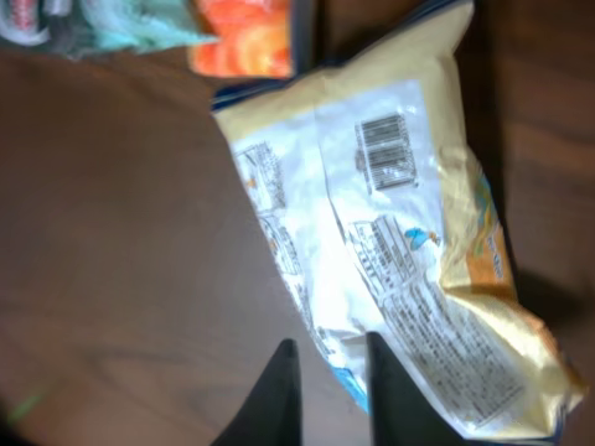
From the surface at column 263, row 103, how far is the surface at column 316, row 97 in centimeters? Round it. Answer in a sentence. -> That's roughly 3 cm.
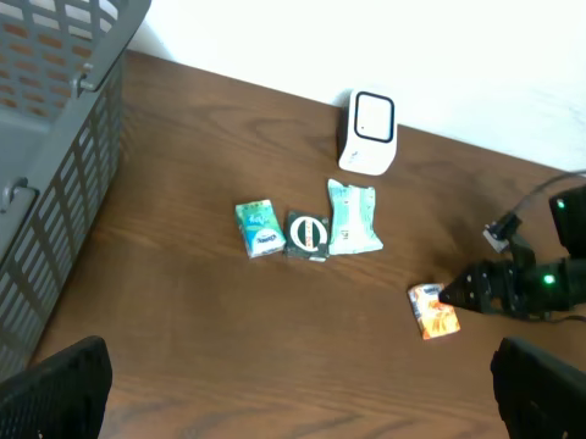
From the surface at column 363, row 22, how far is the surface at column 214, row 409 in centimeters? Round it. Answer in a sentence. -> That's roughly 58 cm.
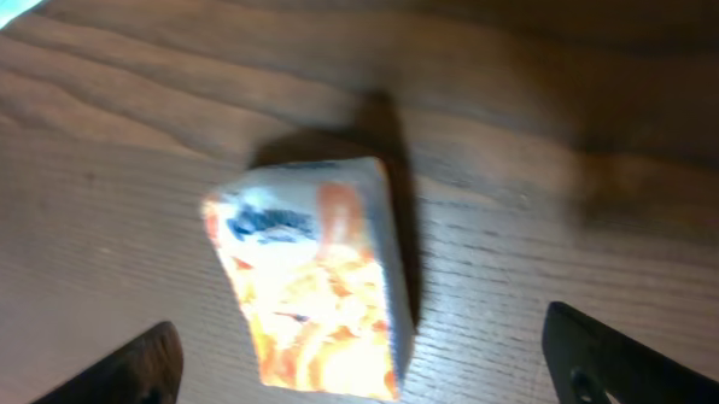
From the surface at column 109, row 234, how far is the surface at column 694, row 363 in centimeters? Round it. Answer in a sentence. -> That's roughly 22 cm.
